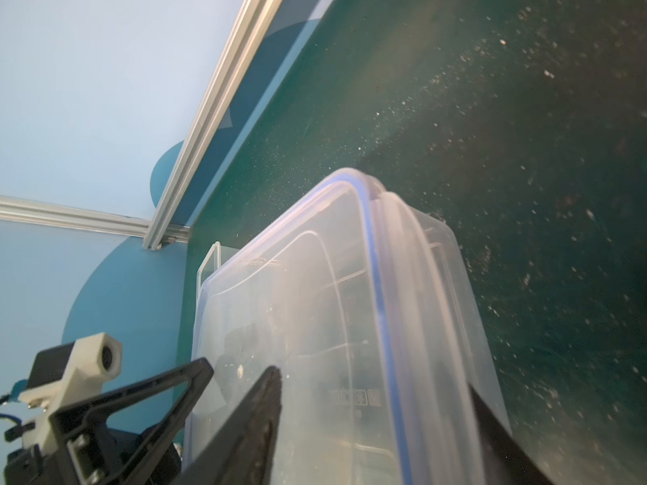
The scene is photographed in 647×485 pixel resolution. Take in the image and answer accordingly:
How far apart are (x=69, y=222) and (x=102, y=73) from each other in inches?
14.65

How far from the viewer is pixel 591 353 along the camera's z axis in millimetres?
106

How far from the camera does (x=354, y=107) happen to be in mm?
265

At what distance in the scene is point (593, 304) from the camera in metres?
0.107

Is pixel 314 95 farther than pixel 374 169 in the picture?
Yes

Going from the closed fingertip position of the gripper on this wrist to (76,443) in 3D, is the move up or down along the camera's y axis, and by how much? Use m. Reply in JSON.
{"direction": "down", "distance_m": 0.061}

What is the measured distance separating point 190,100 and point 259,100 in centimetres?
13.7

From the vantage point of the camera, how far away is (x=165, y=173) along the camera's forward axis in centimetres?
63.4

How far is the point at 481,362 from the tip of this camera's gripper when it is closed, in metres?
0.082

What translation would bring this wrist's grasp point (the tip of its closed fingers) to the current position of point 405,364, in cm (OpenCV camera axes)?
(1.9, -0.5, 0.0)

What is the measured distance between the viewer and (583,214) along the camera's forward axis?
11.3 cm

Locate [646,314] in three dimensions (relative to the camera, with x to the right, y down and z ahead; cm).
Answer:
(12.5, 2.6, 9.5)

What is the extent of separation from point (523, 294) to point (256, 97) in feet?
1.493

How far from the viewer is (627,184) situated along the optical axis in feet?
0.335

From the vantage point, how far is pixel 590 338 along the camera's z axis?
0.351 feet

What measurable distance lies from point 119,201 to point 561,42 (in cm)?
82.8

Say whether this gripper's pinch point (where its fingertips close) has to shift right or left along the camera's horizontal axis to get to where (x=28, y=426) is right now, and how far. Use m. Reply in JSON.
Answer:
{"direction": "left", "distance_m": 0.196}

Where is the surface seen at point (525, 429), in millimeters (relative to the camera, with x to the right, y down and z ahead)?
(95, 81, 122)

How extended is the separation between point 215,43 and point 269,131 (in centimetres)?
14.4

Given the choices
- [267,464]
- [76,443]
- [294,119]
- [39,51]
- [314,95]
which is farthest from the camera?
[39,51]

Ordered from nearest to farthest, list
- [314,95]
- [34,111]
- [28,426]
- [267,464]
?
1. [267,464]
2. [28,426]
3. [314,95]
4. [34,111]

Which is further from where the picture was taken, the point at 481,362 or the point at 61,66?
the point at 61,66

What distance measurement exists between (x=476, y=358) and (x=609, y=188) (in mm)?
96

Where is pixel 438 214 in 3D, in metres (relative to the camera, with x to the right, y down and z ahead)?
(0.077, -0.018, 0.173)

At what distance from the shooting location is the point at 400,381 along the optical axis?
3.73 inches

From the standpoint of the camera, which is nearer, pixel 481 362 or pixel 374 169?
pixel 481 362

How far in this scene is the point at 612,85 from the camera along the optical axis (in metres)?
0.109
